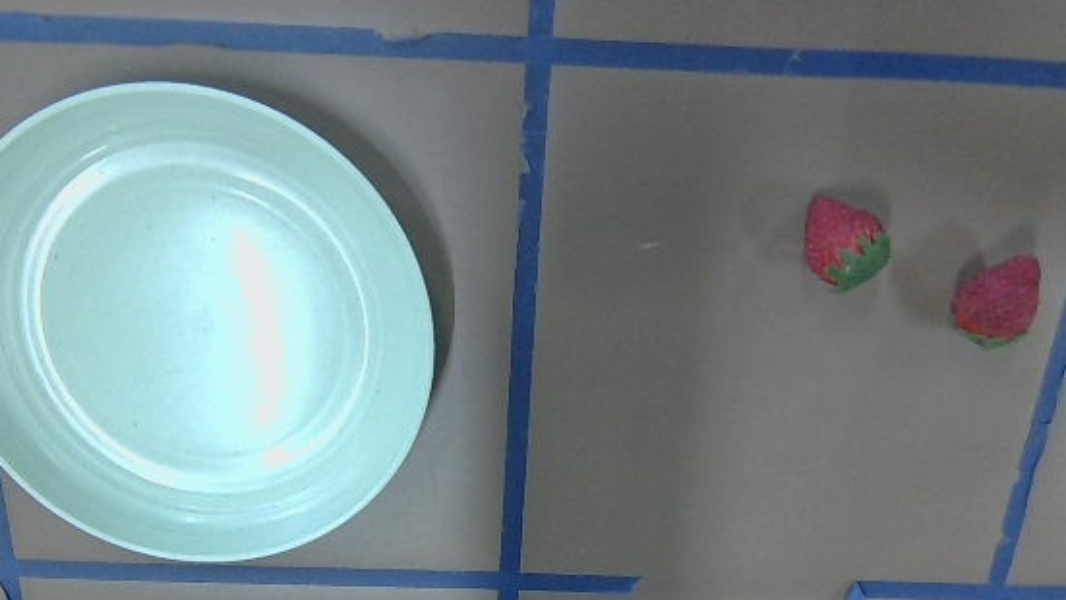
Suppose a life-size photo of the strawberry at (846, 239) is scaled to the real-world size of the pale mint-green plate at (182, 312). Does it get enlarged? -> Yes.
False or true: the strawberry at (846, 239) is not smaller than the pale mint-green plate at (182, 312) in real life? -> False.
